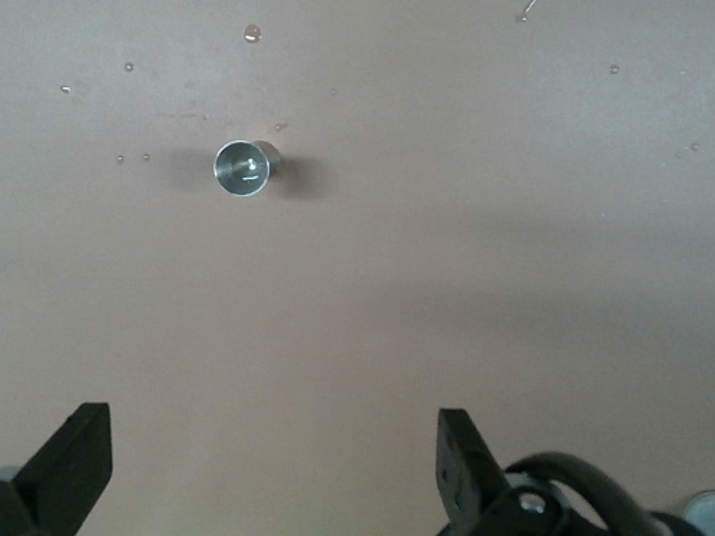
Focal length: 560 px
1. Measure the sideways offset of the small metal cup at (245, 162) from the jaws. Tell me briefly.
It's 0.046m to the left.
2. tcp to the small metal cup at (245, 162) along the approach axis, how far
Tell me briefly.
0.326m forward.
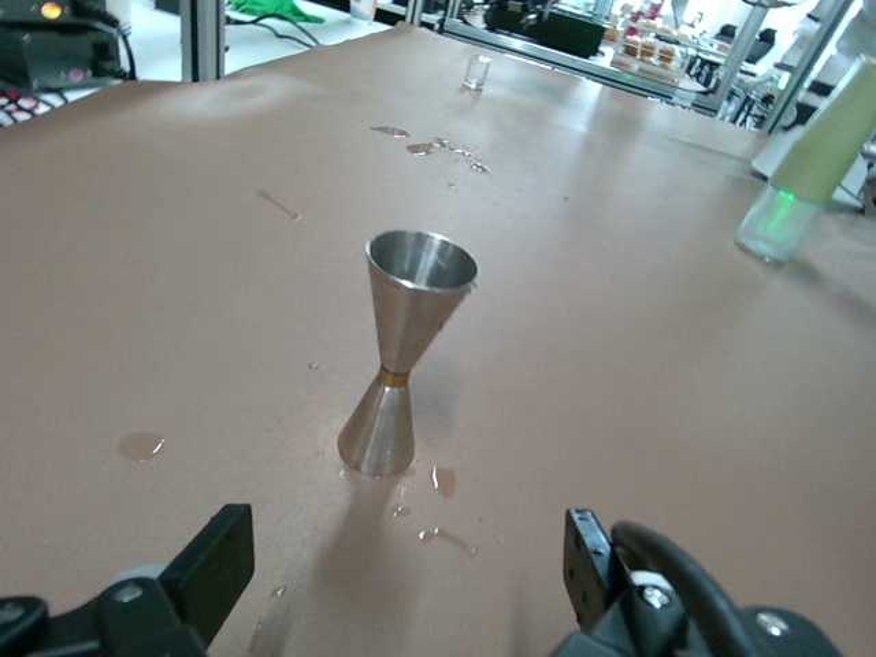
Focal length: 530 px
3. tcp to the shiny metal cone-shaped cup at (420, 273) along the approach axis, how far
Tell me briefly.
0.078m forward.
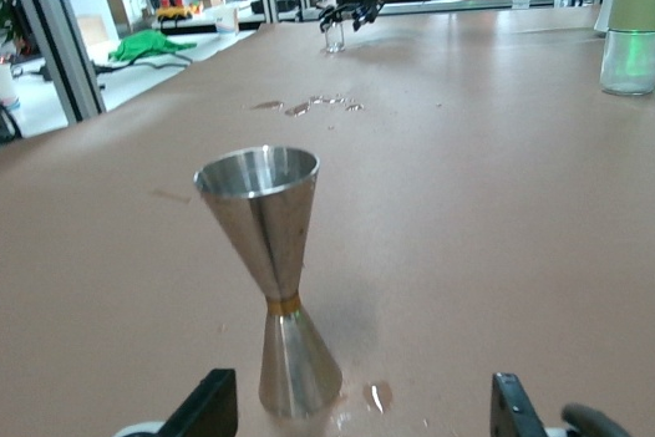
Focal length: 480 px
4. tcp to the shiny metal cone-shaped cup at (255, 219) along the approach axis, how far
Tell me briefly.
0.015m forward.
